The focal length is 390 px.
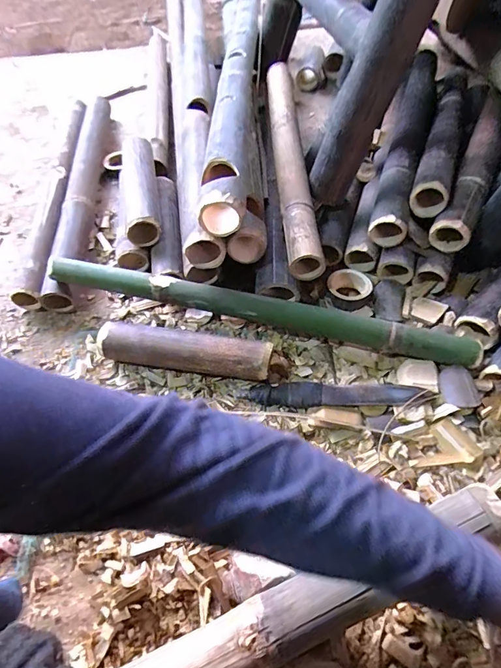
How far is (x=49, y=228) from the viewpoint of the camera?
2.355ft

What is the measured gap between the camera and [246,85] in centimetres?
74.4

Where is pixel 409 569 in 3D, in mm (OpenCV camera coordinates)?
(95, 140, 231)

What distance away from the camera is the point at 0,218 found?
80.7cm

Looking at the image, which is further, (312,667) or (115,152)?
(115,152)

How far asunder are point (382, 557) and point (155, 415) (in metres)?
0.162

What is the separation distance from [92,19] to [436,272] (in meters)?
2.027

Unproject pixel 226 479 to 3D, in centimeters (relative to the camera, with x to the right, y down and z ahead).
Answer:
(-1.4, 8.5, 22.7)

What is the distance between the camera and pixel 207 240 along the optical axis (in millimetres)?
555

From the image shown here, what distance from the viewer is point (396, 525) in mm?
239

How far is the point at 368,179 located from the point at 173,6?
48.68 inches

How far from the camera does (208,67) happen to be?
3.252 ft

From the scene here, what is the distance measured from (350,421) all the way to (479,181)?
45.3cm

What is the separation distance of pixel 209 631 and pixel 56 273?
527 millimetres

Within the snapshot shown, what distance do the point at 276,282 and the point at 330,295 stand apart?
0.110m

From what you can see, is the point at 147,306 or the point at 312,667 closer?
the point at 312,667

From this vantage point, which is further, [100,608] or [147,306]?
[147,306]

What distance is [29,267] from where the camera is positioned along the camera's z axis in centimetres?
65.7

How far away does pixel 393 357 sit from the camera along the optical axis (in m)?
0.595

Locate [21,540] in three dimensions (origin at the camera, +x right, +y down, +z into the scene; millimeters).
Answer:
(-284, 256, 480)

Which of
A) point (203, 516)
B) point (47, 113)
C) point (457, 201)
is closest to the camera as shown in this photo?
point (203, 516)

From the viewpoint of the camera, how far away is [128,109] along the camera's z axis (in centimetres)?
102.7

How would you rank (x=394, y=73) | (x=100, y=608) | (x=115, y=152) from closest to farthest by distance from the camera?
1. (x=100, y=608)
2. (x=394, y=73)
3. (x=115, y=152)
